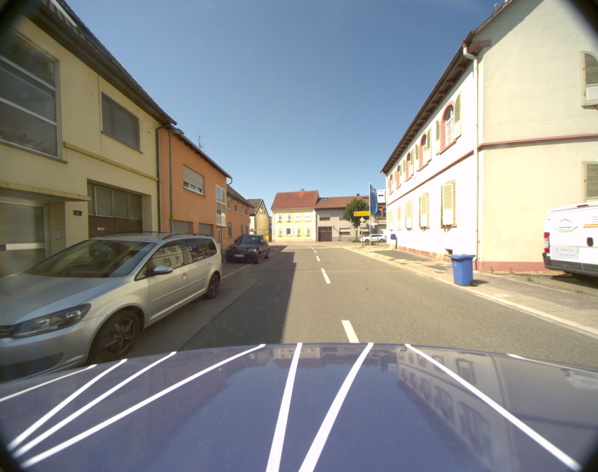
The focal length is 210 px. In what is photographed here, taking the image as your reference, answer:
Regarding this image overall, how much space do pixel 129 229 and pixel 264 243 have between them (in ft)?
21.7

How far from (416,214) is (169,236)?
14.9 m

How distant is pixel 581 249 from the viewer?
17.7 feet

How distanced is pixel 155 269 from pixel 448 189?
11.5 meters

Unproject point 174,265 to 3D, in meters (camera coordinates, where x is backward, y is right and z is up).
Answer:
(-4.12, -2.46, -0.54)

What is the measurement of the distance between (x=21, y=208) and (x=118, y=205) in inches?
158

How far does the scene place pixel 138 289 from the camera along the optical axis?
306 centimetres

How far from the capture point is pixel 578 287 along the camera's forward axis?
6124 mm

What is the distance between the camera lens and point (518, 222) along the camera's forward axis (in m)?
7.26

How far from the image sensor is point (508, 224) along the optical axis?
7310mm

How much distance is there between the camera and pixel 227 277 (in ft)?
27.7

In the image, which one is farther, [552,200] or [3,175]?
[552,200]

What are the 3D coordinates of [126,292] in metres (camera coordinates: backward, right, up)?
(-2.90, -2.39, -0.74)

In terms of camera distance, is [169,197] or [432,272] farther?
[169,197]

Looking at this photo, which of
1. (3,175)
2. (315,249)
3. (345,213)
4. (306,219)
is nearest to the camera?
(3,175)

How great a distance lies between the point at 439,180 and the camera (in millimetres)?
10720

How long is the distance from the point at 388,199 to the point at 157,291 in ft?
75.2

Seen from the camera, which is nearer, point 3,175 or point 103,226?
point 3,175

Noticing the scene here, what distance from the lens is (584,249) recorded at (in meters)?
5.32

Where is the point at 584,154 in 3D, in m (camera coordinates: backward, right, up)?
(-6.88, 9.32, 2.75)

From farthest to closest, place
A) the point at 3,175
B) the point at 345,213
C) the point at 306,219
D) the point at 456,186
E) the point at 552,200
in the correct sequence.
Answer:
the point at 306,219, the point at 345,213, the point at 456,186, the point at 552,200, the point at 3,175

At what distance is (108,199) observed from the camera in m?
7.33

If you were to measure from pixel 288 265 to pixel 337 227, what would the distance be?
3265 cm
